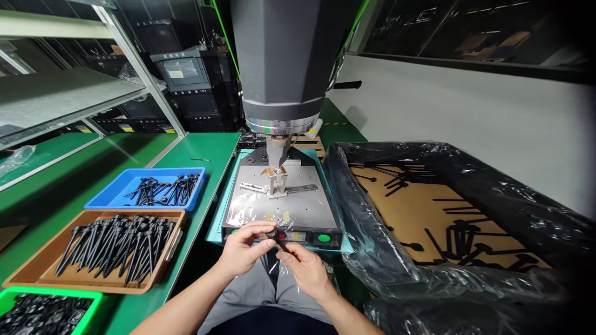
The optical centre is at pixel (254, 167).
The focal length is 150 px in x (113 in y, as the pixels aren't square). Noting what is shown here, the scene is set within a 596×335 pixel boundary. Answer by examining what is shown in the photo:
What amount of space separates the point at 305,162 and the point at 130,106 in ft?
5.292

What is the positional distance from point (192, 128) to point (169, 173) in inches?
39.54

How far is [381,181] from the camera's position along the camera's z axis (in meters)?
0.659

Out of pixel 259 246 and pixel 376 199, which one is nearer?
pixel 259 246

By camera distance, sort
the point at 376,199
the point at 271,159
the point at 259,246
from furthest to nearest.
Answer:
1. the point at 376,199
2. the point at 271,159
3. the point at 259,246

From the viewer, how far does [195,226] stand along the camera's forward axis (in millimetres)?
495

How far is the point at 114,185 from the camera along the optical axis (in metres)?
0.616

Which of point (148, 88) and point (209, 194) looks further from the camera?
point (148, 88)

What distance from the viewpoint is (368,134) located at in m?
2.086

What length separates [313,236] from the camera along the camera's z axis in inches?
18.87

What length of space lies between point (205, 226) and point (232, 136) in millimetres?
697

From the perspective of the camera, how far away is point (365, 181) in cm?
66.4

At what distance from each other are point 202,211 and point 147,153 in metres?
0.941

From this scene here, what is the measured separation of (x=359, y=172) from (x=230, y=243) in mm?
716

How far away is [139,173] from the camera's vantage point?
699 millimetres

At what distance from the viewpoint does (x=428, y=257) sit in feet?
1.390

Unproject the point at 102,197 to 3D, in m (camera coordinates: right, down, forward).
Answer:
(-0.603, 0.157, 0.576)

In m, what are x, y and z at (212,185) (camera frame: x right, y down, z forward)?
(-0.182, 0.105, 0.632)

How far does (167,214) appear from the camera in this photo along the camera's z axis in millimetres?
525

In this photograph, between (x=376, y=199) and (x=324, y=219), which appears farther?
(x=376, y=199)

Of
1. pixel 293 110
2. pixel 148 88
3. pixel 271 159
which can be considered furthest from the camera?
pixel 148 88

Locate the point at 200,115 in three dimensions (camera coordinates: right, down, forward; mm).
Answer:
(-519, -673, 1402)

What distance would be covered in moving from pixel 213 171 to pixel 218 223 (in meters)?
0.306
